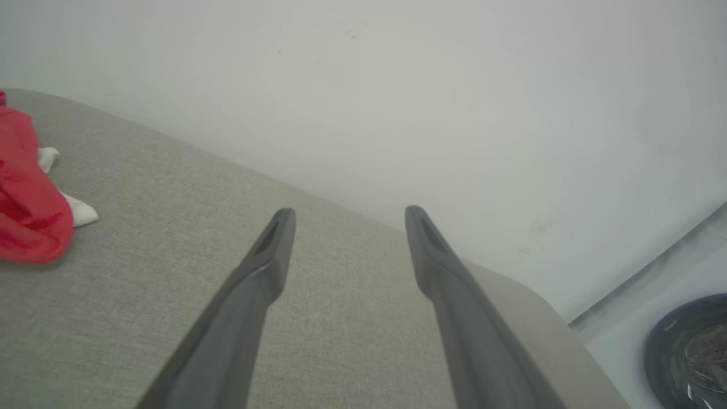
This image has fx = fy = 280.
If you stretched a string from the spot at (137, 284) straight to the spot at (527, 246), how long would it be? Roughly is fine. 95 cm
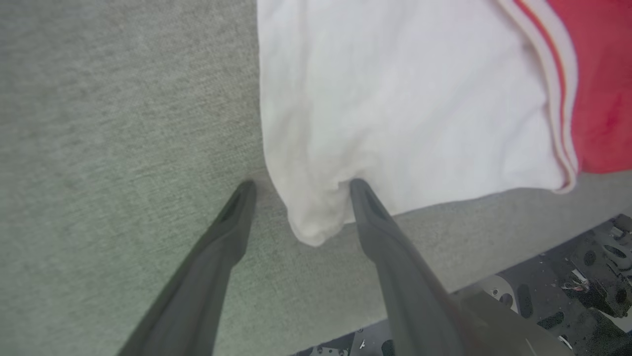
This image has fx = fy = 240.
If you stretched a string from the spot at (53, 281) straight to the spot at (190, 281), how long would it be? Roughly is fine. 9 cm
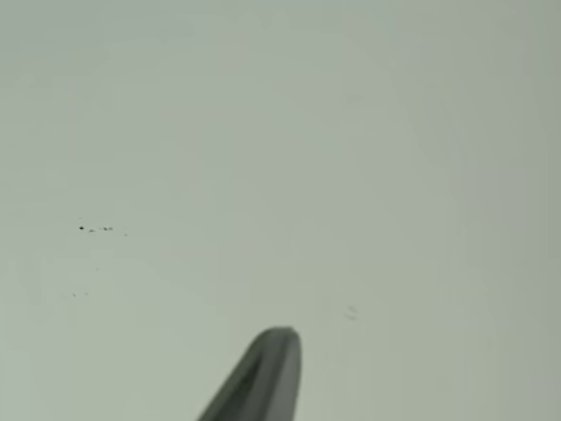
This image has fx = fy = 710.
If you stretched a string from the spot at (165, 354) straight to the spot at (503, 277), how long would it be? Roughly is fine. 40 cm
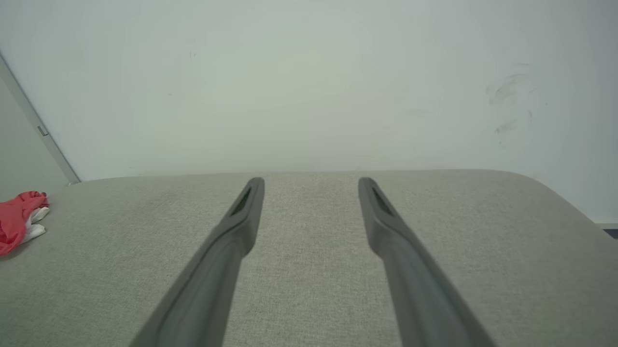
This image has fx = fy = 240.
If you stretched a string from the spot at (410, 43) straight to the spot at (278, 108), how long would it be? Roughly is fine. 34 cm
